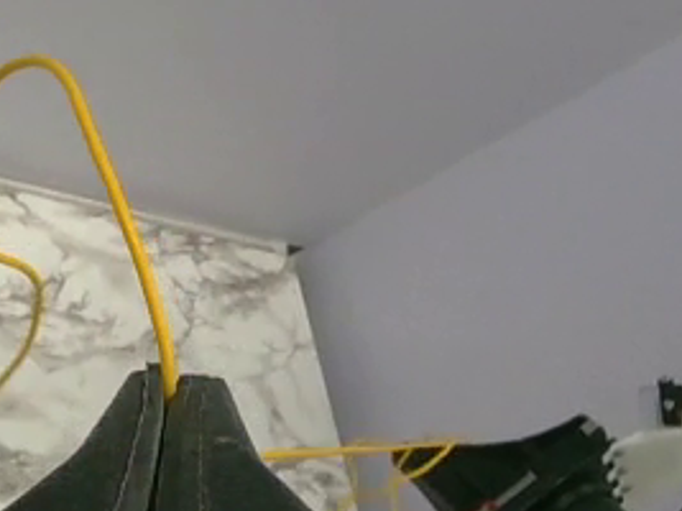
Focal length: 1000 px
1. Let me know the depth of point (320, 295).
It's roughly 106.6 centimetres from the lens.
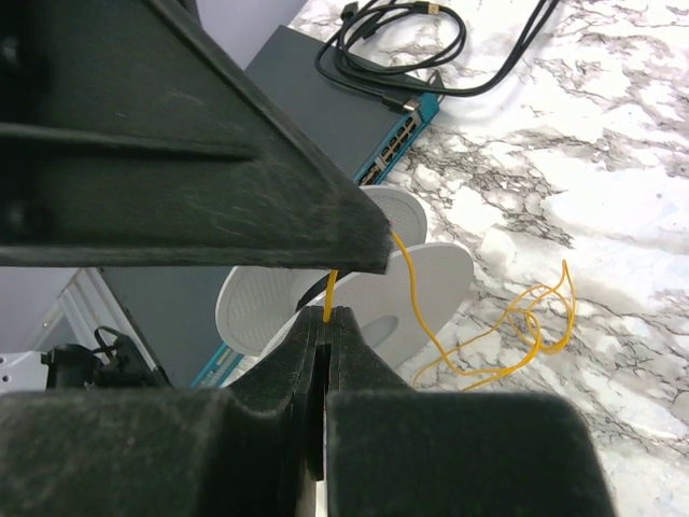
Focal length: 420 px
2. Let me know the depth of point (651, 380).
It's roughly 32.4 centimetres from the lens.
